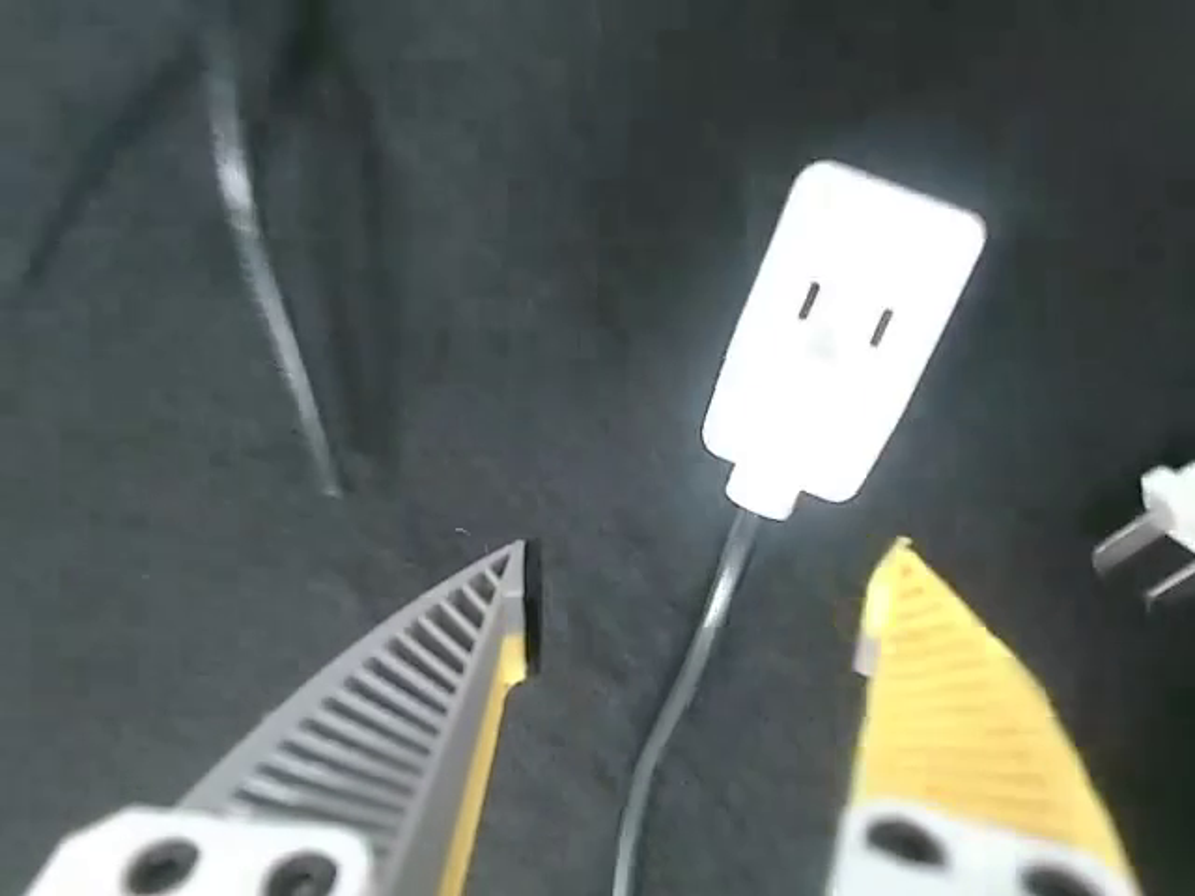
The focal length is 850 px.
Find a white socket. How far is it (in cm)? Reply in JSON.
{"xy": [841, 336], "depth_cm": 13.4}
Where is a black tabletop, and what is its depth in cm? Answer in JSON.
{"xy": [374, 224], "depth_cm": 16.2}
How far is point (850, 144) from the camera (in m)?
0.146
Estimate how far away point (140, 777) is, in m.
0.209
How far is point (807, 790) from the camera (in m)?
0.180
